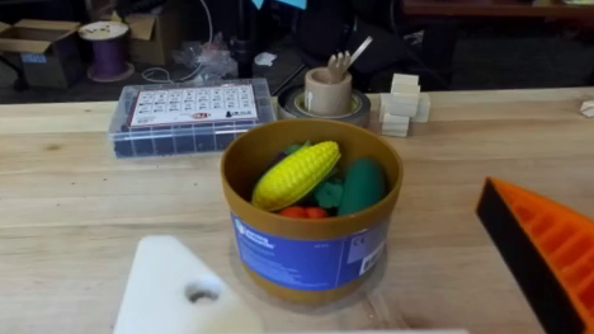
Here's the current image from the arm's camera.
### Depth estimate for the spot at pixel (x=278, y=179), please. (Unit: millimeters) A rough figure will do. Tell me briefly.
Roughly 364mm.

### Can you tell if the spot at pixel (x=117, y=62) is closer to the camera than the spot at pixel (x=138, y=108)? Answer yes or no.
No

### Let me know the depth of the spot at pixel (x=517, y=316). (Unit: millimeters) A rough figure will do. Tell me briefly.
Roughly 363mm from the viewpoint.

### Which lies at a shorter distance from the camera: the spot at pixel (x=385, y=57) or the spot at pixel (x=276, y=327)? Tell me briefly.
That would be the spot at pixel (x=276, y=327).

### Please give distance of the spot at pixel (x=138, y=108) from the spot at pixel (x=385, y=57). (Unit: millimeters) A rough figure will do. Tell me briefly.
That's roughly 1517mm.

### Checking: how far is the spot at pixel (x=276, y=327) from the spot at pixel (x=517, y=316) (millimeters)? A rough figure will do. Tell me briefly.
184mm or so.

